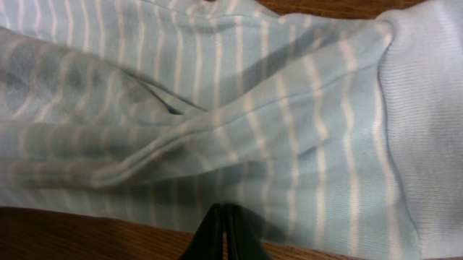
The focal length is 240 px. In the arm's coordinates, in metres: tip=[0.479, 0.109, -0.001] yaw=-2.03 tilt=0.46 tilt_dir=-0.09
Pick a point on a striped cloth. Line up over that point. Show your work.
Striped cloth: pixel (187, 104)
Going straight down, the gripper lands at: (229, 214)
Error right in the picture ~ -0.020 m
Error up in the picture ~ 0.045 m
Picture right, in the arm's axes = (cos(yaw), sin(yaw)) = (cos(-2.03), sin(-2.03)) = (-0.443, -0.896)
Picture up, in the arm's axes = (-sin(yaw), cos(yaw)) = (0.896, -0.443)
Move = error right * picture right + error up * picture up = -0.020 * (-0.443, -0.896) + 0.045 * (0.896, -0.443) = (0.049, -0.002) m
Goal = tip + move = (0.479, 0.109) + (0.049, -0.002) = (0.528, 0.107) m
Distance to move = sqrt(0.049**2 + (-0.002)**2) = 0.049 m
Lined up before moving (within 0.02 m)? 0.049 >= 0.02, so no
